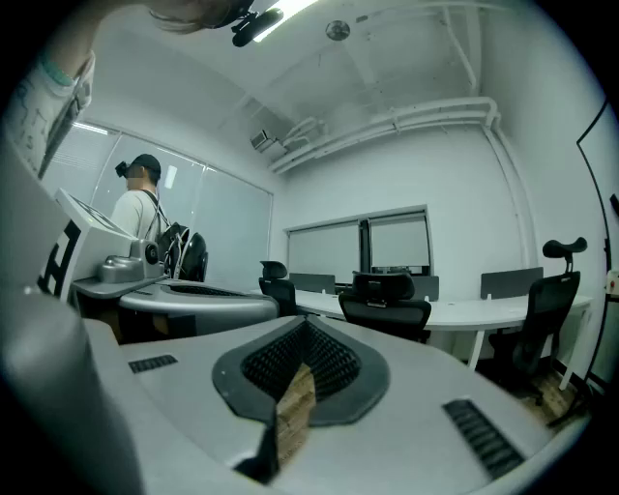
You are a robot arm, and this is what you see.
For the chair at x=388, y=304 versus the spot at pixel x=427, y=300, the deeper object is the spot at pixel x=427, y=300.
